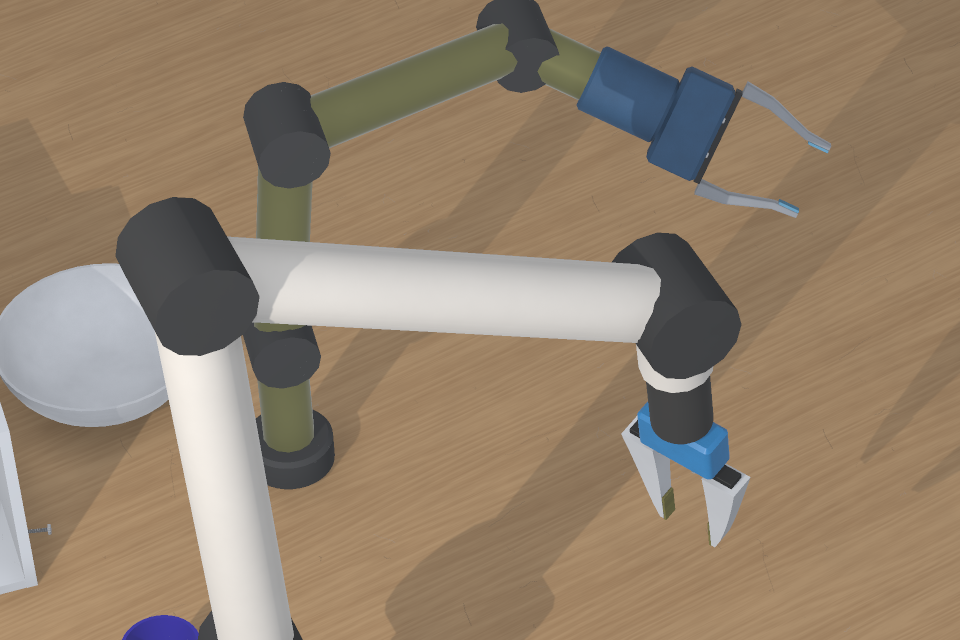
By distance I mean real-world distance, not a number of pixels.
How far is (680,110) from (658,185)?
0.363 metres

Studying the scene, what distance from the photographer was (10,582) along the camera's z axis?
2794 millimetres

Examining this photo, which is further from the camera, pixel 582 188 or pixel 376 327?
pixel 582 188

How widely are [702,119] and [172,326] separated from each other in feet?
2.584

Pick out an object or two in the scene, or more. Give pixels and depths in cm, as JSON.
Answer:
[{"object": "bowl", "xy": [82, 349], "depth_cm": 300.9}]

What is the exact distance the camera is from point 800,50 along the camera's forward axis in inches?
130.31

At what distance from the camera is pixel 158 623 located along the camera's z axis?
8.768 ft

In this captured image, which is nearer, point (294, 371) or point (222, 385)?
point (222, 385)

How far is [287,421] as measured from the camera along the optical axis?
9.307 ft

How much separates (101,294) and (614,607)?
1.980 ft

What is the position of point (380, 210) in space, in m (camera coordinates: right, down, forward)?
(-0.098, -0.108, 3.148)

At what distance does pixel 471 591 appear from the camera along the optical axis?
2.785 m

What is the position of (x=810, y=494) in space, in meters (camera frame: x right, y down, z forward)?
(0.296, 0.156, 2.857)

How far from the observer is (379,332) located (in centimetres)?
302.3

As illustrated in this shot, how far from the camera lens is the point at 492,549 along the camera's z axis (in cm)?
282.0

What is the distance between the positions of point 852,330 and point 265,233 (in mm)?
625

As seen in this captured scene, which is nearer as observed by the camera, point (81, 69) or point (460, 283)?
point (460, 283)

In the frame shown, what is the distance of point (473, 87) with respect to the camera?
9.084ft
